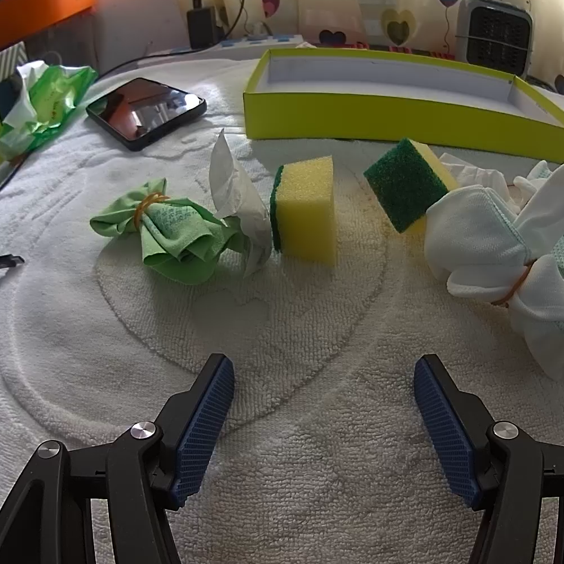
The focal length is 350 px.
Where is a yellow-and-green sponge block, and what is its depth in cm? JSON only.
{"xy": [303, 217], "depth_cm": 14.2}
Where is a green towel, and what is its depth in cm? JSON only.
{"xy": [184, 241], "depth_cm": 12.9}
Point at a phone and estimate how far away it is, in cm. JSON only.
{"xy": [141, 110], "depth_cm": 25.3}
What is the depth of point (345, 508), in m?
0.089
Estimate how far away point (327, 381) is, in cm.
11.9
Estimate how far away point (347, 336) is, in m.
0.131
